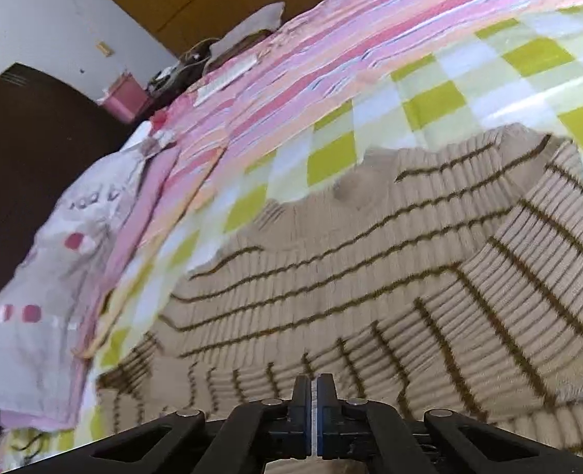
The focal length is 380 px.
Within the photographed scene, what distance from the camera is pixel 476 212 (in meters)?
0.216

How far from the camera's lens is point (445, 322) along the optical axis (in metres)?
0.176

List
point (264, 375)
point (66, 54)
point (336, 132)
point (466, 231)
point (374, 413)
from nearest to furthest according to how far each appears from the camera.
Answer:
1. point (374, 413)
2. point (466, 231)
3. point (264, 375)
4. point (336, 132)
5. point (66, 54)

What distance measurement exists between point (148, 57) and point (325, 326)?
212.3cm

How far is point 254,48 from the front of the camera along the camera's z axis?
107.6 cm

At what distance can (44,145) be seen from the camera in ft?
3.379

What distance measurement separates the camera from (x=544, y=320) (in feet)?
0.459

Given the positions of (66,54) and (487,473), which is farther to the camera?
(66,54)

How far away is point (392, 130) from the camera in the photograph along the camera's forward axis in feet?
1.103

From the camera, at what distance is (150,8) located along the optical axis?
1834 mm

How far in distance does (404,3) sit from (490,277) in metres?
0.597

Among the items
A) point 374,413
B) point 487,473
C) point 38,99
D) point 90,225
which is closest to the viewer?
point 487,473

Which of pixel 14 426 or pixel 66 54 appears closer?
pixel 14 426

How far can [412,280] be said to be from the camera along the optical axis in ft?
0.717

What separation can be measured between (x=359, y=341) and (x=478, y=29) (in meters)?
0.379

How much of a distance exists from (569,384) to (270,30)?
1.282 metres

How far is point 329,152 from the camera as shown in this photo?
384 mm

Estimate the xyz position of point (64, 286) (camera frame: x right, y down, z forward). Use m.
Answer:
(-0.371, 0.067, 0.548)

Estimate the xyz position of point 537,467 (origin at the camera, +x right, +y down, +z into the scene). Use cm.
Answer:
(4.7, 4.2, 5.3)

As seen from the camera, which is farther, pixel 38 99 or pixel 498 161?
pixel 38 99

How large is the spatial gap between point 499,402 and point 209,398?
0.199m

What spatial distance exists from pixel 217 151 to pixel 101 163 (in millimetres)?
322

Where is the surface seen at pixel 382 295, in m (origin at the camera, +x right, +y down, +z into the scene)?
(0.055, 0.035, 0.227)
